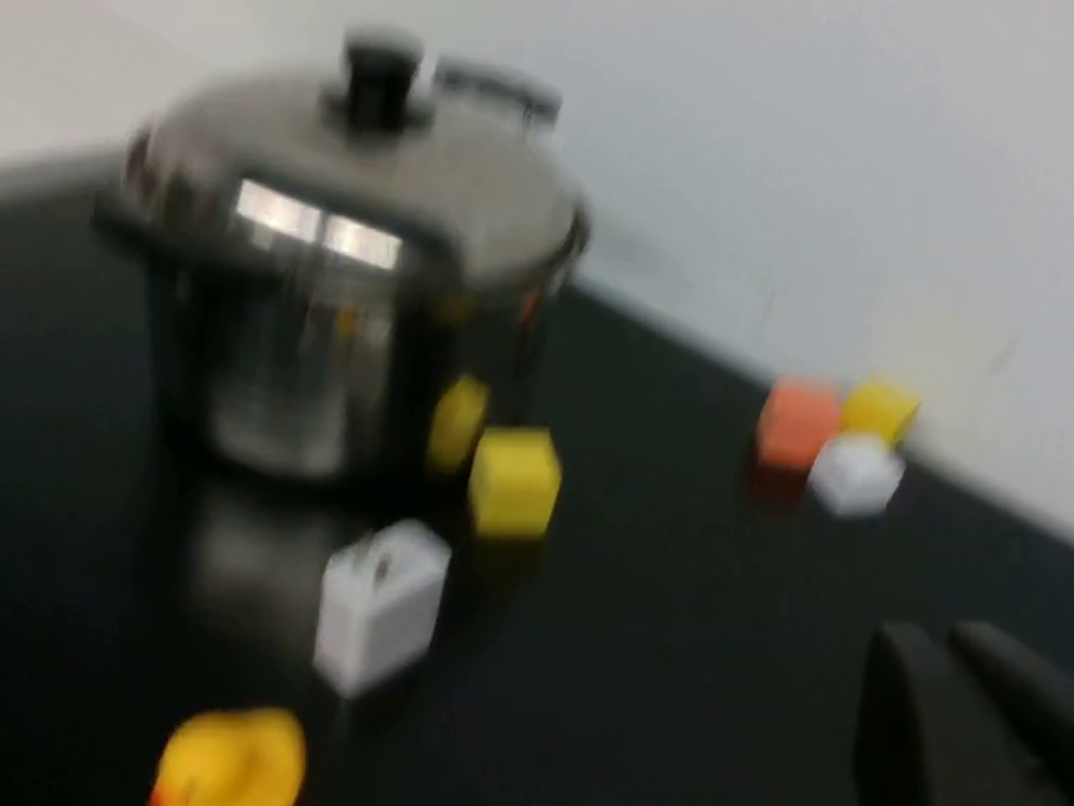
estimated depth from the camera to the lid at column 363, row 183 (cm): 45
